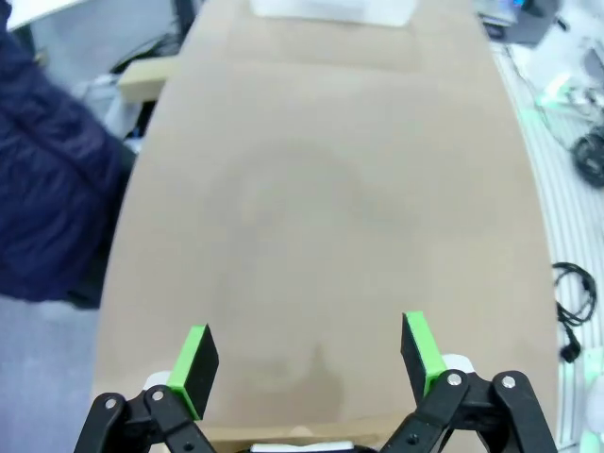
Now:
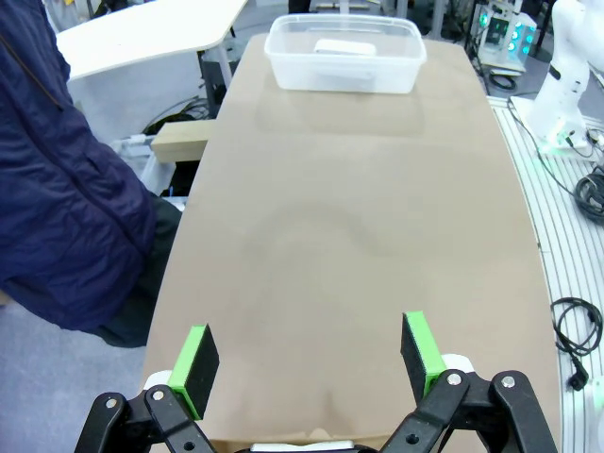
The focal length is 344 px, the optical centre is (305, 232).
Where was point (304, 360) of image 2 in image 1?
[283, 331]
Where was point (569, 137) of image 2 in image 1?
[569, 92]
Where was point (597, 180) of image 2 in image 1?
[595, 141]
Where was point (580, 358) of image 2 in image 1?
[573, 328]
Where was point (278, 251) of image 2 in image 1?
[252, 201]
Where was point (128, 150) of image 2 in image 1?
[94, 92]
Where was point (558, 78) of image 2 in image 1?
[565, 31]
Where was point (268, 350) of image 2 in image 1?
[241, 320]
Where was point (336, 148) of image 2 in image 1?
[320, 82]
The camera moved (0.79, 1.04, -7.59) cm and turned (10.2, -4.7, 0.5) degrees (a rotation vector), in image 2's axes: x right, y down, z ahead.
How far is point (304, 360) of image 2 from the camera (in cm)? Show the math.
In image 1: (283, 331)
Lens distortion: too large to triangulate
Depth ~ 42.1 cm
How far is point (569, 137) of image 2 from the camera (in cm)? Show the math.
In image 1: (569, 92)
Lens distortion: too large to triangulate
Depth ~ 72.1 cm
